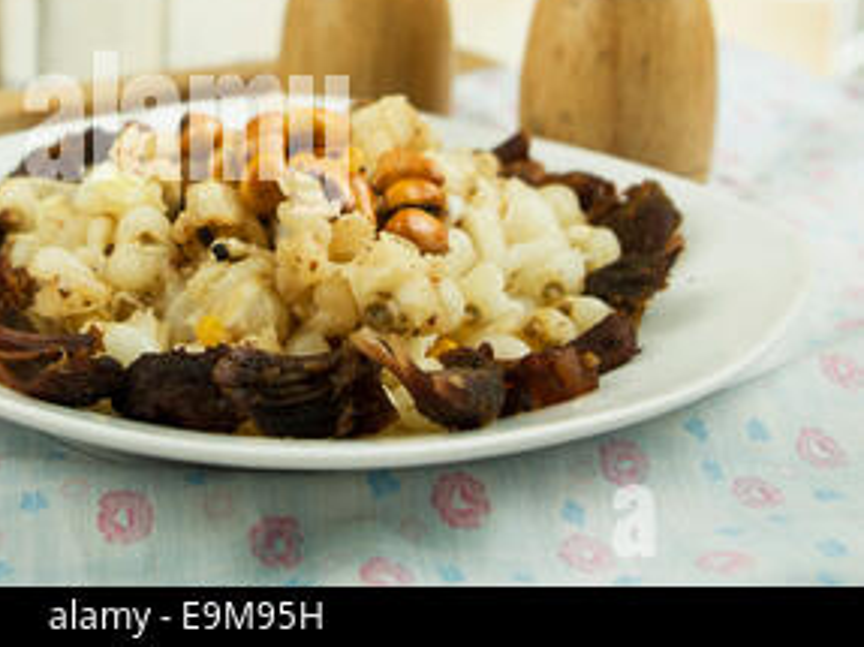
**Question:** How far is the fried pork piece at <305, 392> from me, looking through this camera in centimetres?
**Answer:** 48.6

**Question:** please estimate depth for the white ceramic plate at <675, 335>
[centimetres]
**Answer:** 53.1

